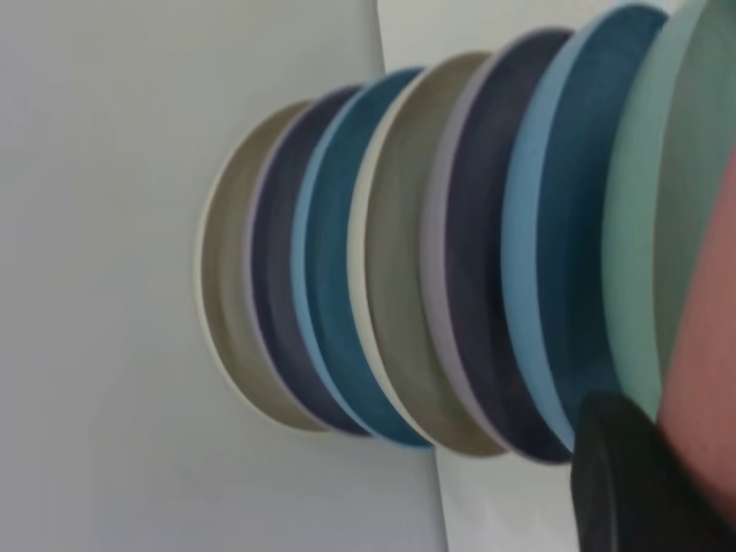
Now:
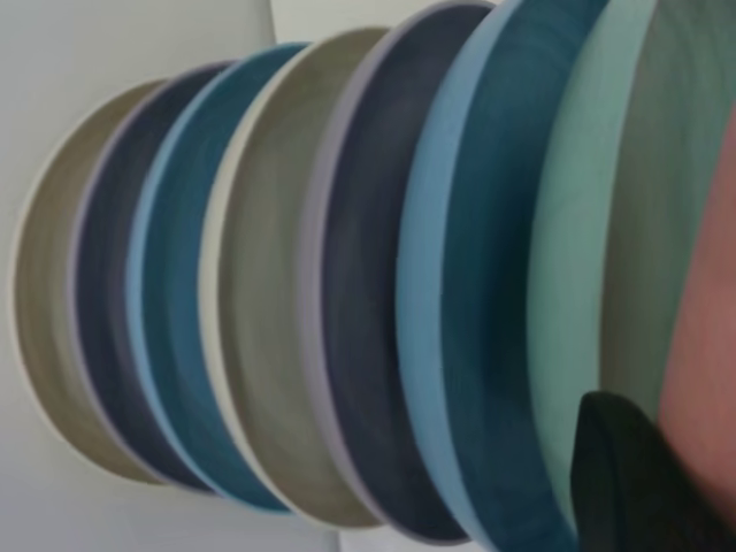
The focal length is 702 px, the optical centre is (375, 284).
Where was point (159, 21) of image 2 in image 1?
[290, 49]
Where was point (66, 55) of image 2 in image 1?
[220, 81]
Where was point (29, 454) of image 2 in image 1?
[195, 402]
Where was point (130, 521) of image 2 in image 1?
[271, 461]
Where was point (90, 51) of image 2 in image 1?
[238, 77]
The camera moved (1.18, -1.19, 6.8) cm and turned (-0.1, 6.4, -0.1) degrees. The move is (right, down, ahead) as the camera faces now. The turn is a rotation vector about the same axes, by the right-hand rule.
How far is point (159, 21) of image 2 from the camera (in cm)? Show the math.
Match in image 1: (290, 49)
Lens distortion: small
Without the rotation = (290, 49) rotated by (0.1, -6.4, 0.1) degrees = (209, 43)
Disparity in x = 209 - 159 = 50 px
Pixels from centre = 209 - 375 = -166 px
Depth = (focal length × move right - pixels from centre × move ahead) / disparity = (702 × 1.18 - (-166) × 6.8) / 50 = (828.36 - (-1128.8)) / 50 = 1957.16 / 50 = 39.1 cm
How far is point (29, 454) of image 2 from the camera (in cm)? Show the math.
Match in image 1: (195, 402)
Lens distortion: small
Without the rotation = (195, 402) rotated by (0.1, -6.4, 0.1) degrees = (108, 405)
Disparity in x = 108 - 29 = 79 px
Pixels from centre = 108 - 375 = -267 px
Depth = (focal length × move right - pixels from centre × move ahead) / disparity = (702 × 1.18 - (-267) × 6.8) / 79 = (828.36 - (-1815.6)) / 79 = 2643.96 / 79 = 33.5 cm
